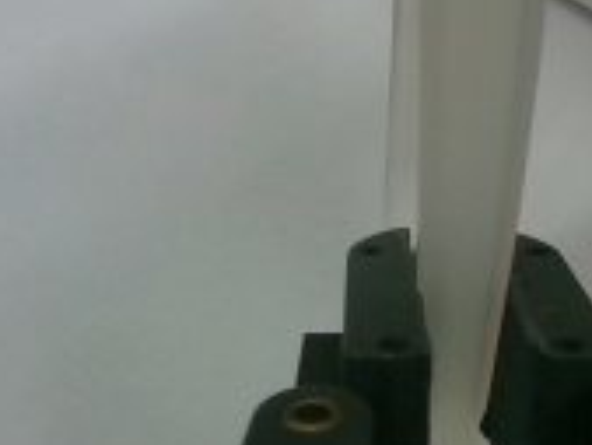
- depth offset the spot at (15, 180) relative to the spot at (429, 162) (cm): 15.9
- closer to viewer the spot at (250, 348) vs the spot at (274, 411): spot at (274, 411)
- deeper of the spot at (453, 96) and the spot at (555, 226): spot at (555, 226)
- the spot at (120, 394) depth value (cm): 19.3
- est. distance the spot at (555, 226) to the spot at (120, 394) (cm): 13.5
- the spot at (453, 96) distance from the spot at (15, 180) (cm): 19.0
